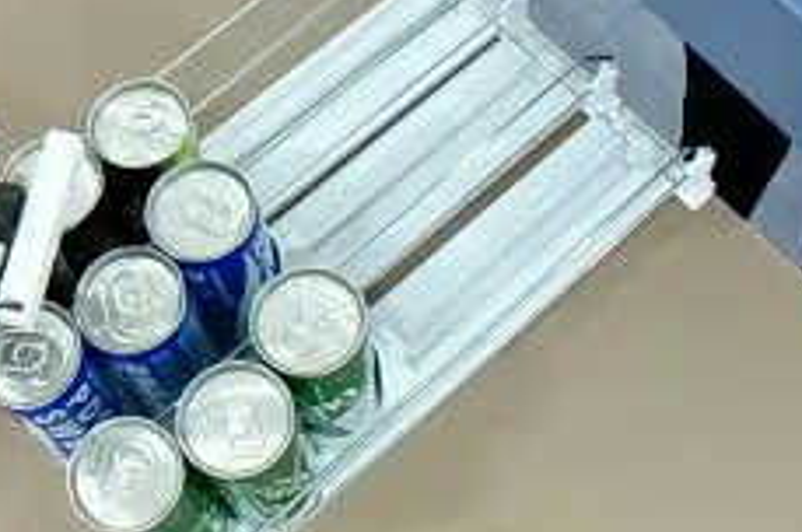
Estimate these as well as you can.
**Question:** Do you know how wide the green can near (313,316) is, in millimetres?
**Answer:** 47 millimetres.

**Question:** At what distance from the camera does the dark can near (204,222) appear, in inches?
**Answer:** 22.4 inches.

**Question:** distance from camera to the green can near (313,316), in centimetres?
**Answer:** 54.9 centimetres.

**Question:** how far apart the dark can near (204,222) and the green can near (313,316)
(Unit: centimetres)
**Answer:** 6.9 centimetres.

